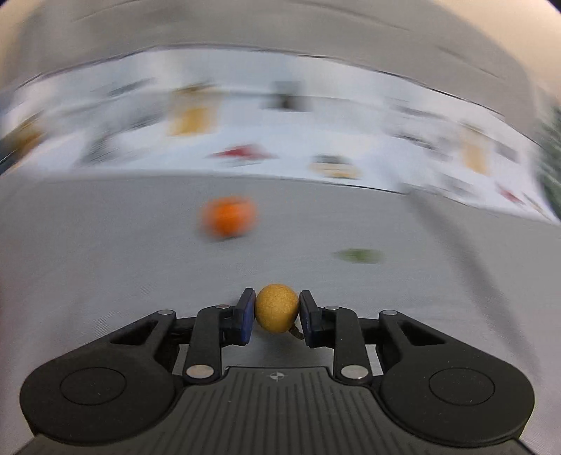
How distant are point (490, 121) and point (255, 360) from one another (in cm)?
74.2

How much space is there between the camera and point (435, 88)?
45.2cm

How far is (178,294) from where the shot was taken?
17.8 centimetres

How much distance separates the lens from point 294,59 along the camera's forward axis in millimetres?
413

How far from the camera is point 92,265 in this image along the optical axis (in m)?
0.18

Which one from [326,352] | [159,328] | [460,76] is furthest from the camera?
[460,76]

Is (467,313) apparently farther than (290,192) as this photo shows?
No

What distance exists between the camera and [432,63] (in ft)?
1.42

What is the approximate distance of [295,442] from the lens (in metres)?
0.04

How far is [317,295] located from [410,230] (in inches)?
5.91

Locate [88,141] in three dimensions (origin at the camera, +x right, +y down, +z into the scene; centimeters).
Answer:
(-35.1, -17.2, 36.8)

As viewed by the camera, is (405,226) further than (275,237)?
Yes

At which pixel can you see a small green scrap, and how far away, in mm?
(358,254), 233 mm

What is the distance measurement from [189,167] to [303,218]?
0.578ft

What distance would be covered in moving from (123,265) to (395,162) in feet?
1.35

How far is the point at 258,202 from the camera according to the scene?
282mm

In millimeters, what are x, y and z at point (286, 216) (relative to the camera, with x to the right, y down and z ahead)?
(8, -18, 266)

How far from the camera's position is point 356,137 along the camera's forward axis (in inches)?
17.50

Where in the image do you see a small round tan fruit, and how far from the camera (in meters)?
(276, 308), 0.124 meters

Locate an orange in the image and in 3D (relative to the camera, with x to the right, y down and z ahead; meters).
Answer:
(230,217), at (-0.041, -0.015, 0.224)
